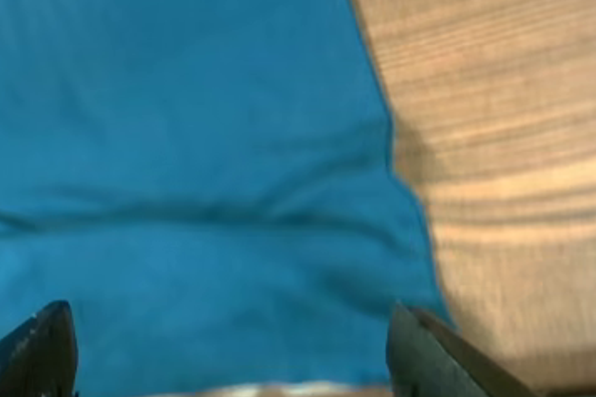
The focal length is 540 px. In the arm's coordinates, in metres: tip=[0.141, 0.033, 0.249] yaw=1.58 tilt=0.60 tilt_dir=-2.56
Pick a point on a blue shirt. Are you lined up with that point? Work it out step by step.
Blue shirt: at (54, 0)
Spot straight below the gripper: (388, 212)
Error right in the picture ~ -0.267 m
Error up in the picture ~ 0.164 m
Picture right, in the arm's axes = (cos(yaw), sin(yaw)) = (cos(1.58), sin(1.58)) = (-0.009, 1.000)
Picture up, in the arm's axes = (-sin(yaw), cos(yaw)) = (-1.000, -0.009)
Move = error right * picture right + error up * picture up = -0.267 * (-0.009, 1.000) + 0.164 * (-1.000, -0.009) = (-0.162, -0.268) m
Target = tip + move = (0.141, 0.033) + (-0.162, -0.268) = (-0.021, -0.235) m
Distance to move = sqrt((-0.162)**2 + (-0.268)**2) = 0.313 m
Lined up (within 0.02 m)? 0.313 >= 0.02, so no
